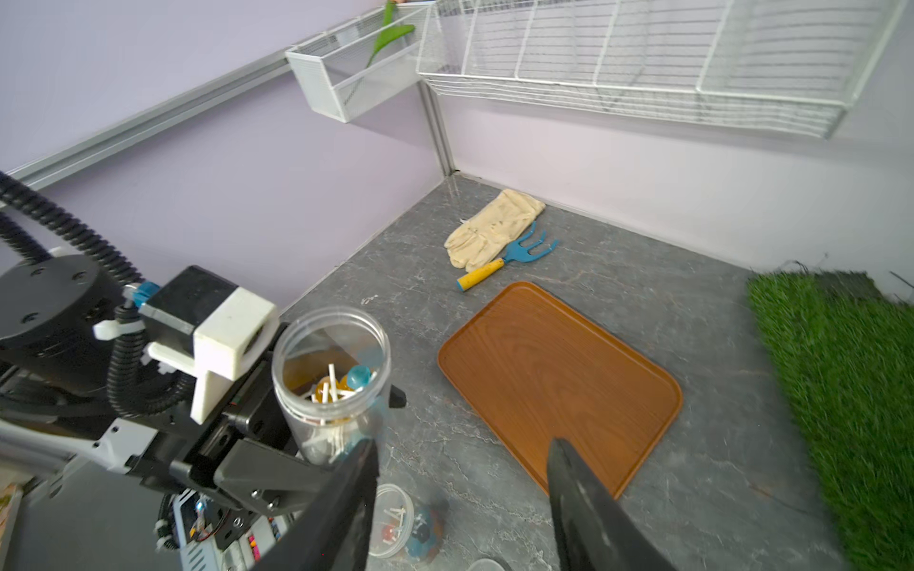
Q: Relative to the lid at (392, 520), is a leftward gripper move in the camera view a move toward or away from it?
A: toward
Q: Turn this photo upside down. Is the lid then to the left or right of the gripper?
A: right
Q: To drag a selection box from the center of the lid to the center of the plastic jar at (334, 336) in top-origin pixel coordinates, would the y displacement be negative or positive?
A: negative
